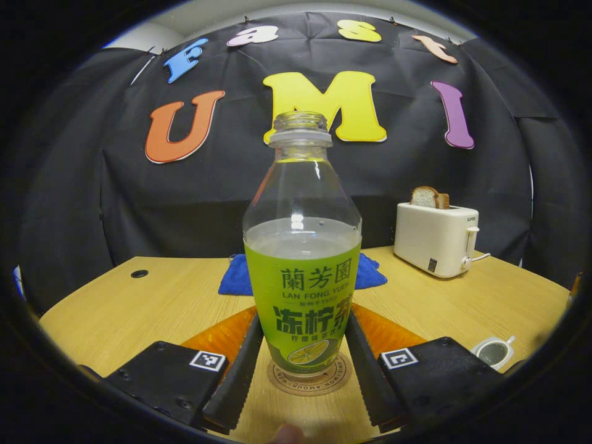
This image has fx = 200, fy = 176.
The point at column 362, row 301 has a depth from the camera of twenty-eight centimetres.
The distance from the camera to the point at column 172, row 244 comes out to fifty-two centimetres.
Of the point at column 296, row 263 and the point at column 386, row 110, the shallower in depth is the point at column 296, row 263.
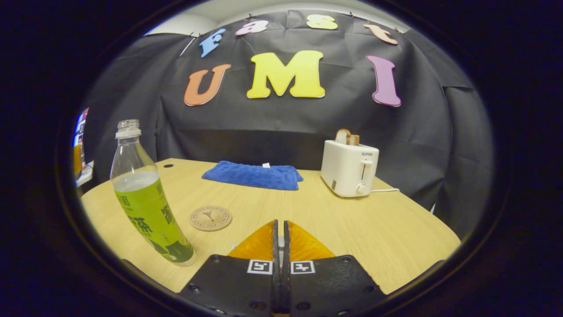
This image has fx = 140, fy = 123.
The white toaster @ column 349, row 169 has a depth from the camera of thirty-four centimetres.
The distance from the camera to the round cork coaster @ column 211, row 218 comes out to twenty-three centimetres.
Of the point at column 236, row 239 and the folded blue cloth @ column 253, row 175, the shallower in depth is the point at column 236, row 239.
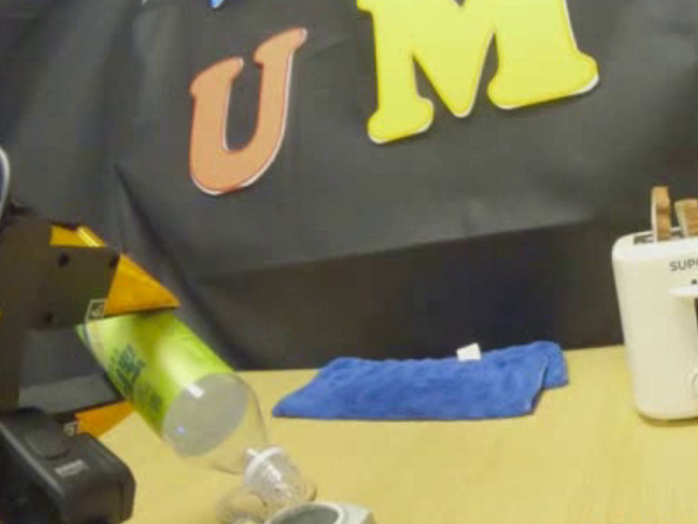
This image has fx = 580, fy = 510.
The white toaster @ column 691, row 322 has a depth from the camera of thirty-six centimetres.
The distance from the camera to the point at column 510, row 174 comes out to sixty-nine centimetres.
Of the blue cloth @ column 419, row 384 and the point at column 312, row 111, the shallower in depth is the blue cloth @ column 419, row 384.
